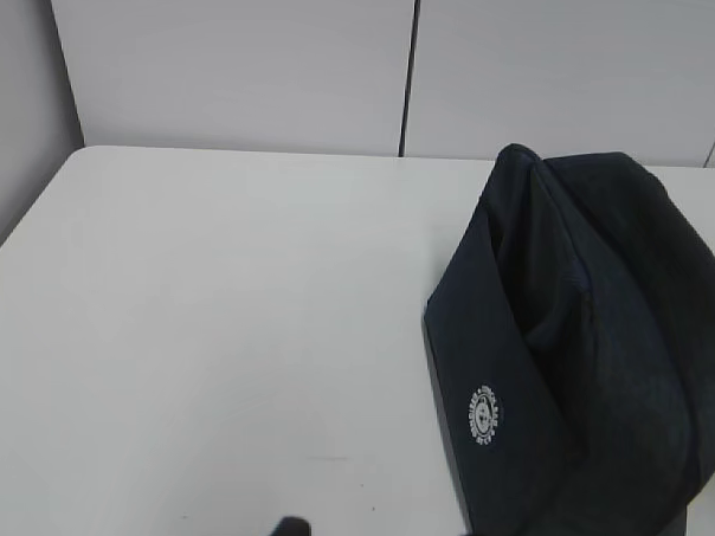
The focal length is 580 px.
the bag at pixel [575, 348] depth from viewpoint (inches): 13.2
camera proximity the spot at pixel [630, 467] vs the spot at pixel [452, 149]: spot at pixel [630, 467]
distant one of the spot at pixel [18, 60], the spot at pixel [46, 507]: spot at pixel [18, 60]
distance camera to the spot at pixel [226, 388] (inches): 18.8
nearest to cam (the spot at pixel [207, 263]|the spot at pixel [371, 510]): spot at pixel [371, 510]
